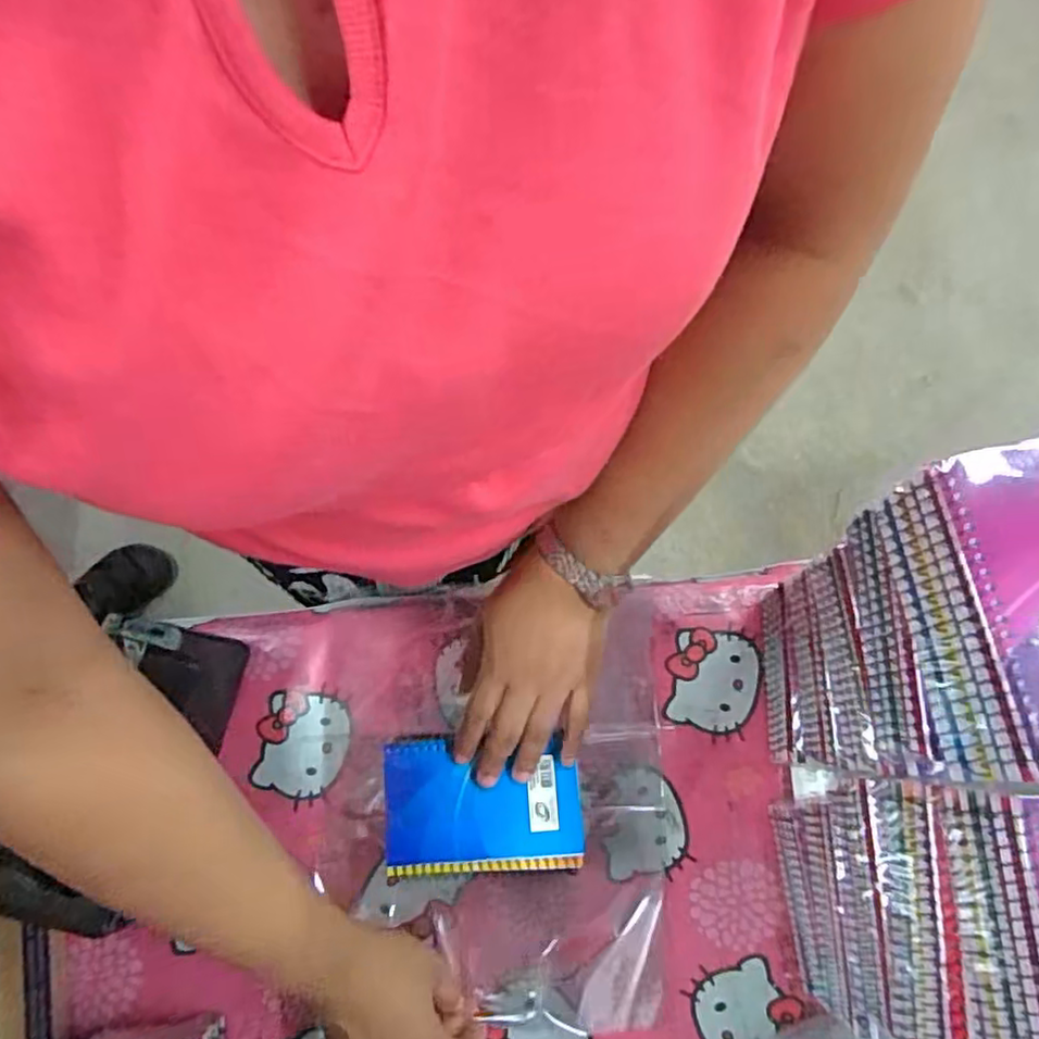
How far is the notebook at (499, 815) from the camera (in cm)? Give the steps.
Endpoints: (384, 808), (582, 808)
Real span ≈ 13.4 cm
Span in pixels = 582 - 384 = 198 px
Focal length ≈ 720 px
Depth = focal length · real span / span in pixels = 720 · 13.4 / 198 = 48.7 cm
